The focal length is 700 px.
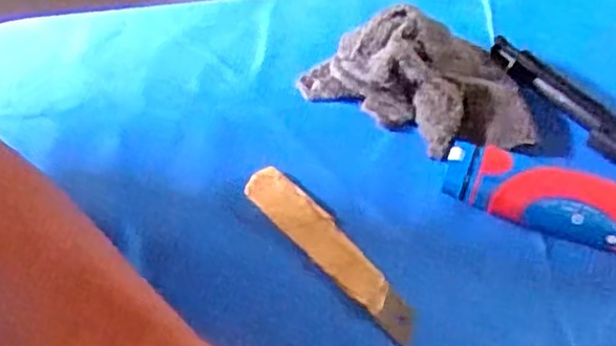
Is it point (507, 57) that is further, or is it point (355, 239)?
point (507, 57)

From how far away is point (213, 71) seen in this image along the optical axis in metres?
0.436

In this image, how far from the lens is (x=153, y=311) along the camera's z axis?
0.884 feet

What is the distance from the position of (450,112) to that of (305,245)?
0.107m

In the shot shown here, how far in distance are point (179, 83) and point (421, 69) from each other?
151mm

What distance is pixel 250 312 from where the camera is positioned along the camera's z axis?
33.7 centimetres

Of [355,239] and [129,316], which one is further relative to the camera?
[355,239]

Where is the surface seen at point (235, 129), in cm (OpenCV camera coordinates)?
(-4.2, -2.5, 40.7)

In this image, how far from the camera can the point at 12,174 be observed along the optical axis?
0.313 metres

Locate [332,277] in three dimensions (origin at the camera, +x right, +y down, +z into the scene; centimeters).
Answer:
(1.2, 5.1, 34.4)

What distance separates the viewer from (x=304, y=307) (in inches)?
13.24

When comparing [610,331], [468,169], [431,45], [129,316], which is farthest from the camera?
[431,45]

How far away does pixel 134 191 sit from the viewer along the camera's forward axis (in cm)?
38.0

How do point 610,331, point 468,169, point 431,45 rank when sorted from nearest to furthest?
point 610,331 → point 468,169 → point 431,45

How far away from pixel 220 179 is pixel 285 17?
13.0 centimetres

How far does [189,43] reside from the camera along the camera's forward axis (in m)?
0.456

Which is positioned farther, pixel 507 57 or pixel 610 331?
pixel 507 57

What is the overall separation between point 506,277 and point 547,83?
123 millimetres

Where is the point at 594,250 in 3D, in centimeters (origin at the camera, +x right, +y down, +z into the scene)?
(13.6, 3.7, 33.8)

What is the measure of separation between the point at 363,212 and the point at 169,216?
101mm

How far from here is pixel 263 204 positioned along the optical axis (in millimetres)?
367

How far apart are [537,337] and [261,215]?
144mm

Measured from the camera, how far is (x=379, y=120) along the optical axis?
1.318ft
